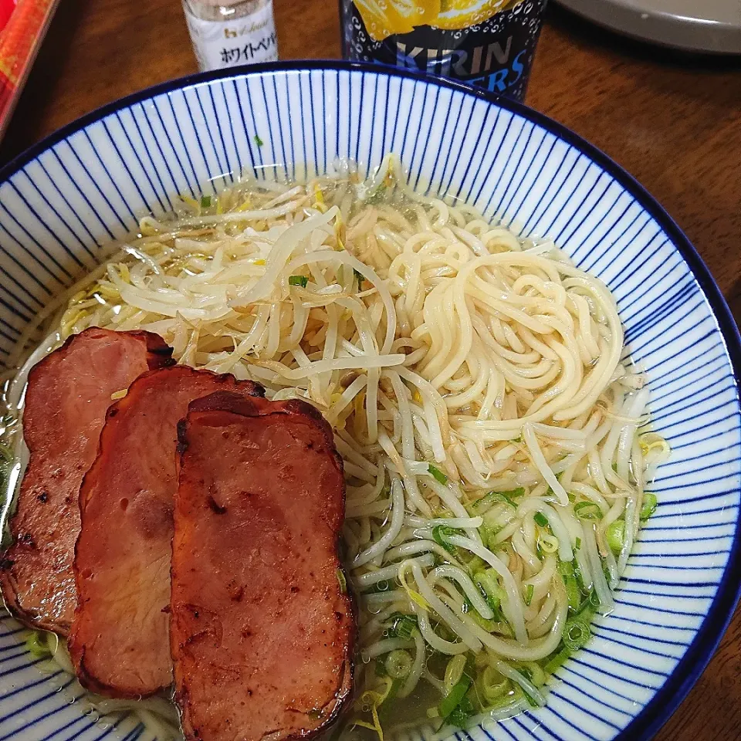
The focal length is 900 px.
[request] Next: depth of the spot at (296, 183) minus depth of the sliced roast pork at pixel (133, 535). Tell me briefly.
[reply] I'd say 0.099m.
[request] For my depth test, please say which of the spot at (454, 91) and the spot at (326, 471) is the farther object. Tell me briefly.
[reply] the spot at (454, 91)
[request] how far the sliced roast pork at pixel (133, 535) from the chopped green onion at pixel (570, 584)
Tell me briefly.
[reply] Around 0.126m, point to point.
[request] How far apart are the spot at (454, 91) and the spot at (296, 183) in real space, point to point? Tell me briefly.
[reply] Best guess: 0.073m.
[request] The chopped green onion at pixel (570, 584) — depth? Tell me briefly.
[reply] Close to 0.265m.
